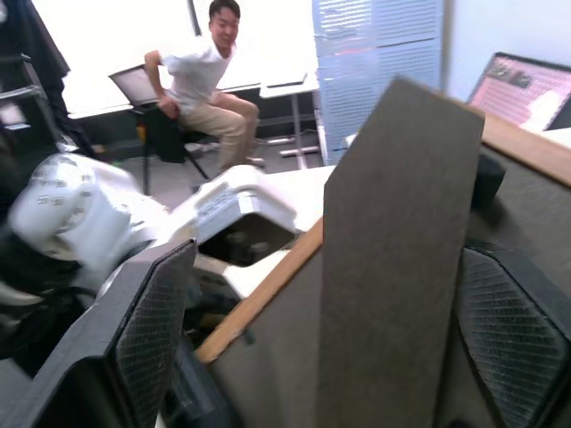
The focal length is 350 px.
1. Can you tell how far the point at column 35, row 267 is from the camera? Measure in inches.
8.8
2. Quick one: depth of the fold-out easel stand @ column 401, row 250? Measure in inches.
3.6
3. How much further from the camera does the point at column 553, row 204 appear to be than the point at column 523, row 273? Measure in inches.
1.2
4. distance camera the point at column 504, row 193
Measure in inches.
4.3
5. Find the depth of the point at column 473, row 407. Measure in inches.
3.6
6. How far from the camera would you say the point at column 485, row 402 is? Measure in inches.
3.4
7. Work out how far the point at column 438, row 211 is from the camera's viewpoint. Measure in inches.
3.4
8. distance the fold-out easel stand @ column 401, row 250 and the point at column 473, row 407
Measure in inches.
1.8
